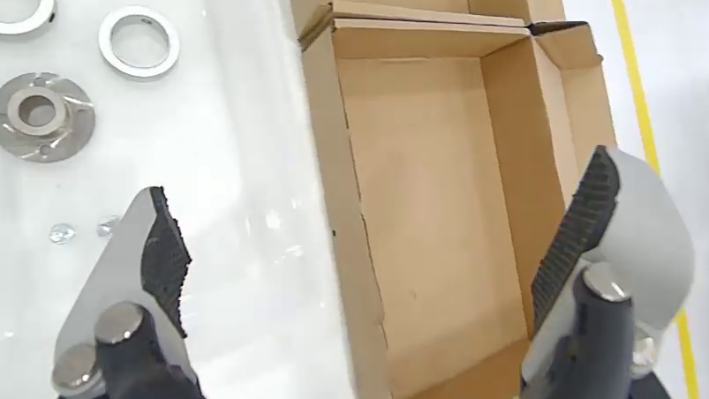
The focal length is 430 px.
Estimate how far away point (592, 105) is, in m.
0.585
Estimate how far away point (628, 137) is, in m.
1.842
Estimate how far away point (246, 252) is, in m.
0.322
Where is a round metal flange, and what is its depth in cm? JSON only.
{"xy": [41, 116], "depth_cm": 24.9}
